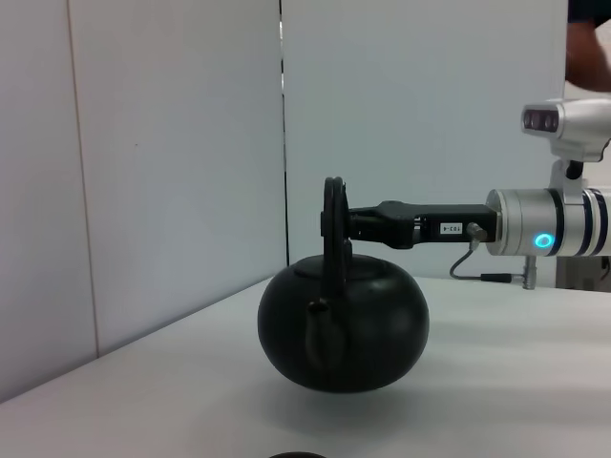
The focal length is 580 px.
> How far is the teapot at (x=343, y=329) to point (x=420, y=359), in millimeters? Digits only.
198
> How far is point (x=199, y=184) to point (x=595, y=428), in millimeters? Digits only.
518
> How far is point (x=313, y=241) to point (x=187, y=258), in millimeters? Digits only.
289
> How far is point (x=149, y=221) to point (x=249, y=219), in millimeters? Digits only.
224
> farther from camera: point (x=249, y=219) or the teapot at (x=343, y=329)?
point (x=249, y=219)
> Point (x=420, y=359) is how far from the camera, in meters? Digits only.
0.563
